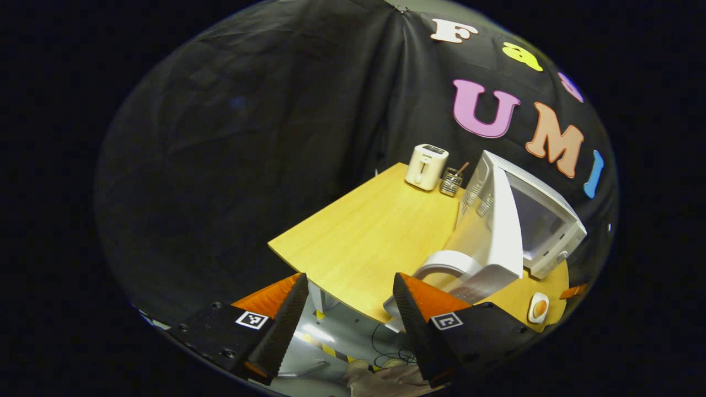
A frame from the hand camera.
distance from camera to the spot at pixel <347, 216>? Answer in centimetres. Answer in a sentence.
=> The distance from the camera to the spot at pixel <347, 216> is 44.1 cm.
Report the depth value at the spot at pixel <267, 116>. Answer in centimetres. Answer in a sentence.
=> The spot at pixel <267, 116> has a depth from the camera of 37.3 cm.
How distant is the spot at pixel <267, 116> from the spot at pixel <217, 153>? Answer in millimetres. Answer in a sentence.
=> The real-world distance between the spot at pixel <217, 153> and the spot at pixel <267, 116> is approximately 170 mm.
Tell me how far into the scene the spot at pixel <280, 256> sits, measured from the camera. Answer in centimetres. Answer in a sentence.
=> The spot at pixel <280, 256> has a depth from the camera of 31.5 cm.
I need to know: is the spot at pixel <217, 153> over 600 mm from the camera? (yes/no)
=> No.
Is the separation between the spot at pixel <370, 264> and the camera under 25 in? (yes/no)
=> Yes.
